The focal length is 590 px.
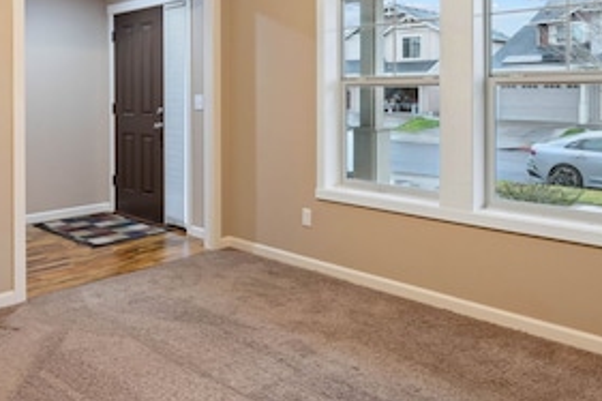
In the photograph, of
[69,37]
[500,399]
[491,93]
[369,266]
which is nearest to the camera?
[500,399]

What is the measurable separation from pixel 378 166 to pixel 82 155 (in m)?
3.48

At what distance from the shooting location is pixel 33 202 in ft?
19.2

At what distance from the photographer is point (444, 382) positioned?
9.07 feet

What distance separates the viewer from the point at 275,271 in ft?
14.2

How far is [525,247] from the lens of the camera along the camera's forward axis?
322cm

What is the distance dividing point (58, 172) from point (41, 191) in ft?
0.82

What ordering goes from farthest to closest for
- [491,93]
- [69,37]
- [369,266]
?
[69,37] → [369,266] → [491,93]

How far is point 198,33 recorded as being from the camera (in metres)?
5.03

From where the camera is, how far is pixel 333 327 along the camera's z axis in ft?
11.1

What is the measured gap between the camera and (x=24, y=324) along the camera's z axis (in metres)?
3.41

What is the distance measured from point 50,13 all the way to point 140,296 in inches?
134

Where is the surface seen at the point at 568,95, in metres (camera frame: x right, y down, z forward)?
(1.42, -0.57, 3.09)

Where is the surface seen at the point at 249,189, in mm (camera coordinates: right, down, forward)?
(-405, -116, 4742)

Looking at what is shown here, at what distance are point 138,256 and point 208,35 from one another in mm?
1825

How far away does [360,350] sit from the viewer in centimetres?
309

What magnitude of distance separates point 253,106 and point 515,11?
211 cm

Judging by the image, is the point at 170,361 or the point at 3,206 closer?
the point at 170,361

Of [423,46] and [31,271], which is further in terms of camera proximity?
[31,271]

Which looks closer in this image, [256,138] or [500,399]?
[500,399]

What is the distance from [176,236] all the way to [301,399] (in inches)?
119

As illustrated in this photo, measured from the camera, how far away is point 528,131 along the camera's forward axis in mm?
3304

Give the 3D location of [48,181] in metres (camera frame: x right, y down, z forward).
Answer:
(-2.52, -0.23, 5.96)
